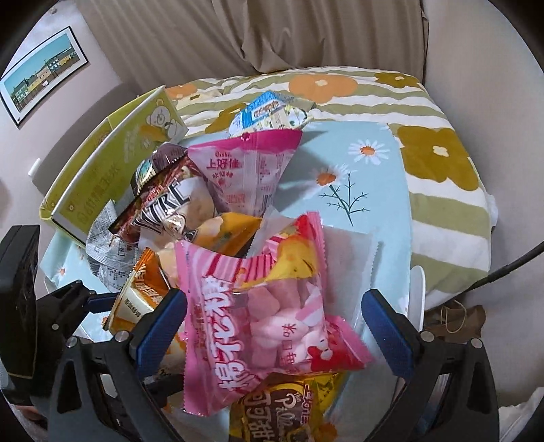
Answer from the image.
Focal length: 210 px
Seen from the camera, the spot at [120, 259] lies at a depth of 18.1 centimeters.
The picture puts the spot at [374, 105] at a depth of 55.5 centimeters.
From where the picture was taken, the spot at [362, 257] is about 13.8 centimeters away.
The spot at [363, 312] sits 9.9 centimeters from the camera.
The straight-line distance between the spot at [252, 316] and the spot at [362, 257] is 9.0 centimeters.
